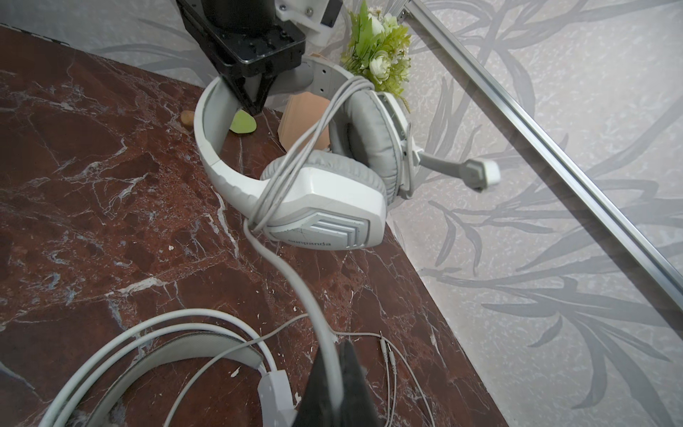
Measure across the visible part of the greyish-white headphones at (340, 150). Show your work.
Actual span ~ 14.7 cm
Endpoints: (282, 240), (379, 92)
Span in the image = sqrt((379 - 282)**2 + (240 - 92)**2) = 177 px
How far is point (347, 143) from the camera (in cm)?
23.8
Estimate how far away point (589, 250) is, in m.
0.484
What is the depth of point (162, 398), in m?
0.233
